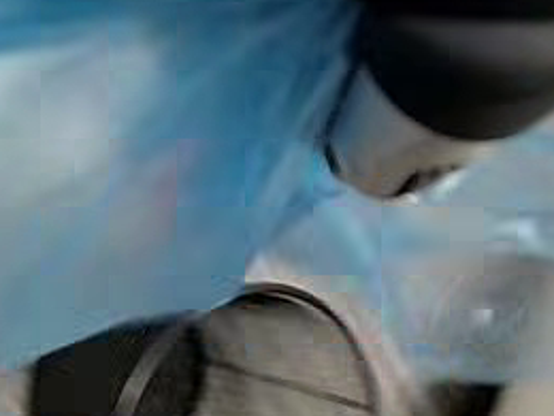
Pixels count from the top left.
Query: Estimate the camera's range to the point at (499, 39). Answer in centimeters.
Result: 5.9
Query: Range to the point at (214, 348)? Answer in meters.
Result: 0.704
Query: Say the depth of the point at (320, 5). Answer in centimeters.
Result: 8.7
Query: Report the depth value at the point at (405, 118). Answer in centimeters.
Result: 7.6
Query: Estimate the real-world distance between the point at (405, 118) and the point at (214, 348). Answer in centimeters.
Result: 65.3
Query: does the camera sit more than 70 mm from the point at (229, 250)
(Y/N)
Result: Y.
